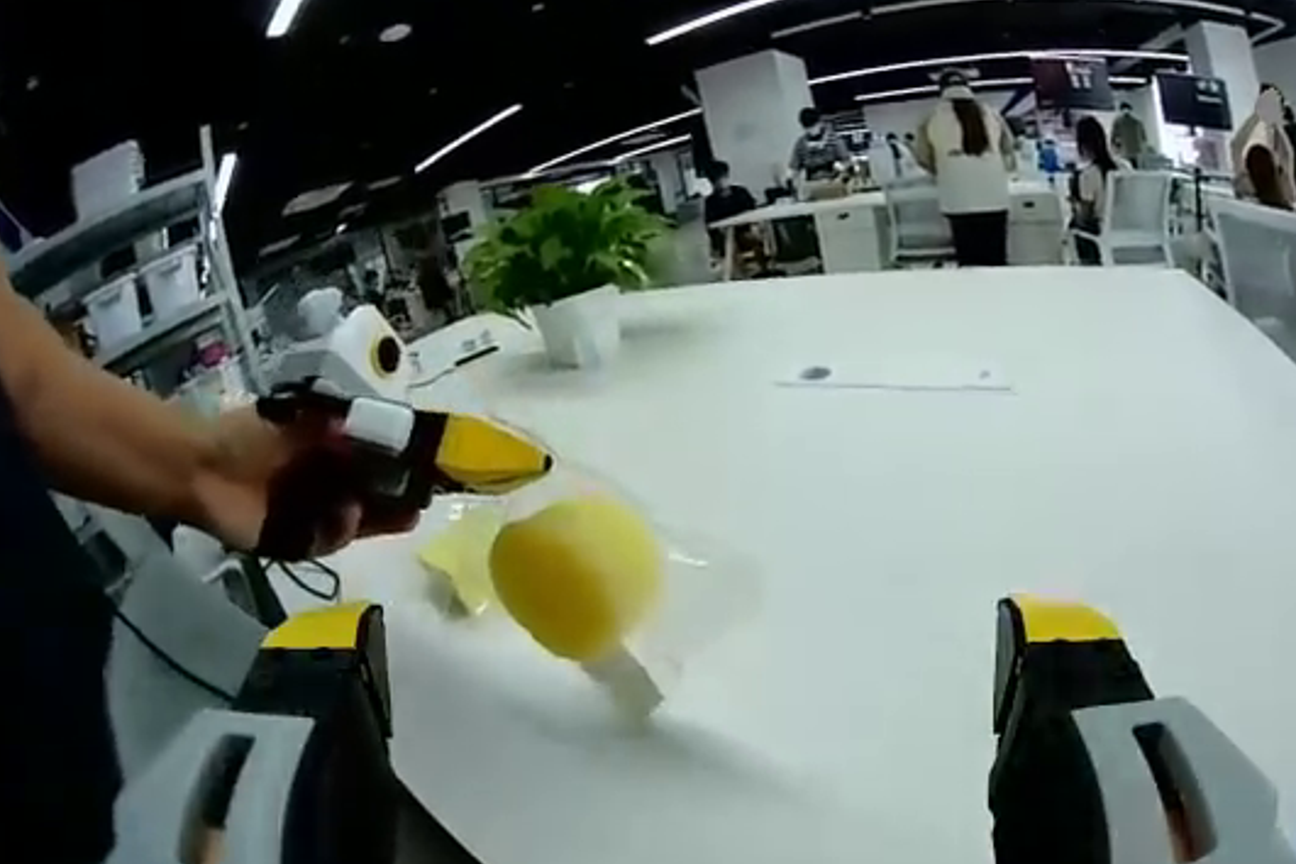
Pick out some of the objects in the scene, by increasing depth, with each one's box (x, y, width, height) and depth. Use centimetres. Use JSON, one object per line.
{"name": "yellow round object", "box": [488, 498, 176, 163], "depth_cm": 19.3}
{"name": "clear plastic bag", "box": [488, 454, 271, 264], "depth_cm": 19.5}
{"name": "green potted plant", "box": [466, 181, 200, 185], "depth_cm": 81.6}
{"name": "black monitor", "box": [1032, 59, 83, 53], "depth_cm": 203.0}
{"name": "white office chair", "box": [884, 176, 70, 92], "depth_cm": 286.8}
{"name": "black monitor", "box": [395, 222, 37, 29], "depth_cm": 529.9}

